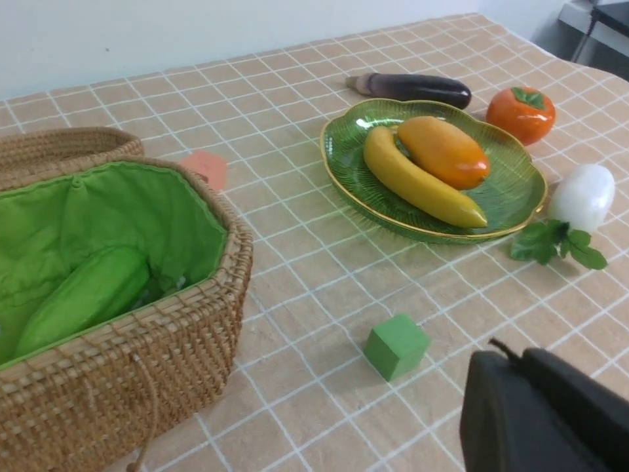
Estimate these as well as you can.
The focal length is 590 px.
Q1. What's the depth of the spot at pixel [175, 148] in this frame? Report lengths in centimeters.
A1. 69.2

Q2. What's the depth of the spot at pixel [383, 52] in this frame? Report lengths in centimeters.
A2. 99.3

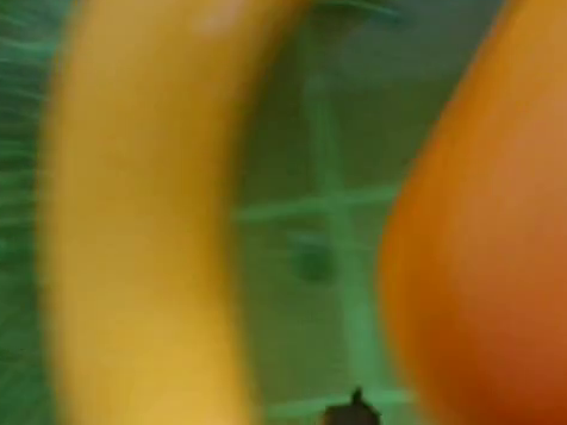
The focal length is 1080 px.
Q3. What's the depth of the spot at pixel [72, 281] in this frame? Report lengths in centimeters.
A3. 18.0

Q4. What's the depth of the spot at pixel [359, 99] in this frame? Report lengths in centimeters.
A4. 20.8

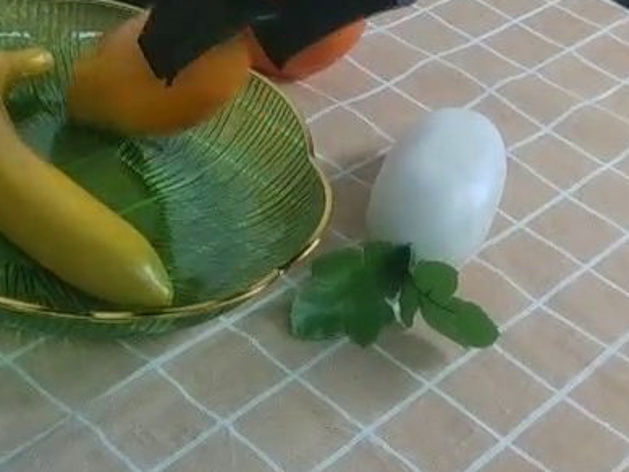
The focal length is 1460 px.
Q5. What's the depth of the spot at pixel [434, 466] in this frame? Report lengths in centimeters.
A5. 64.0

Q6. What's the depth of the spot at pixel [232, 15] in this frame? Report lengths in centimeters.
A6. 61.1

